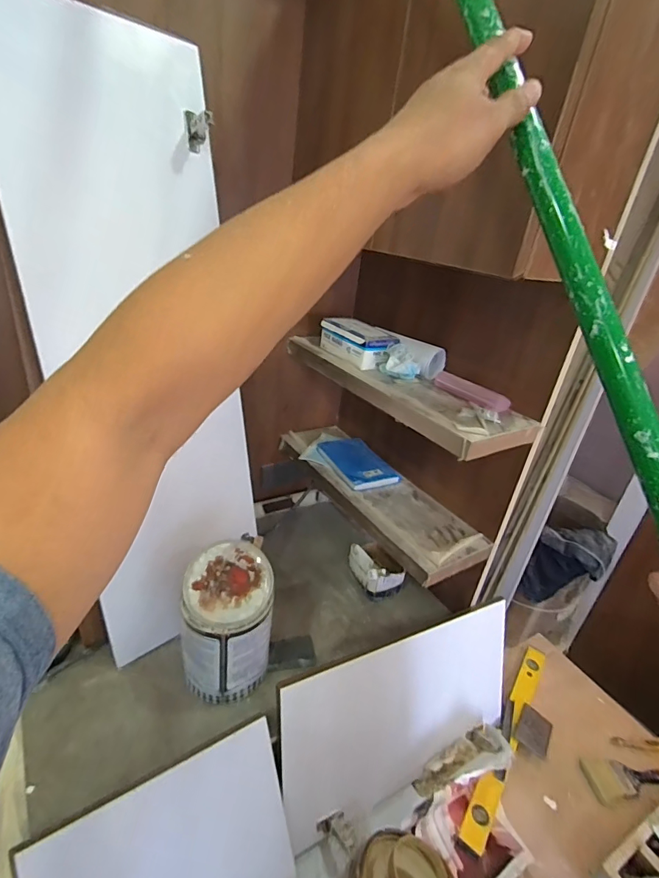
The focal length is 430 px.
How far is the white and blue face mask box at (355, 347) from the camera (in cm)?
102.9
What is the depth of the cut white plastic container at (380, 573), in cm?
110.5
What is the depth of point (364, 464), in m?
1.12
